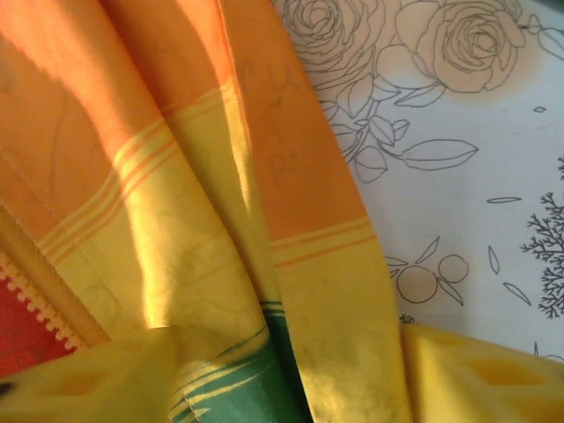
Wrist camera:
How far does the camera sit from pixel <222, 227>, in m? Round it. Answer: roughly 0.09 m
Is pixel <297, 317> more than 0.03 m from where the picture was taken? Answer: yes
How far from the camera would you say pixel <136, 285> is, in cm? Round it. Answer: roughly 9 cm
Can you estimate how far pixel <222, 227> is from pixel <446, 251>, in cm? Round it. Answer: roughly 6 cm
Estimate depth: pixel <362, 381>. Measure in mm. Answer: roughly 82 mm
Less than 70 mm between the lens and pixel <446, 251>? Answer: no
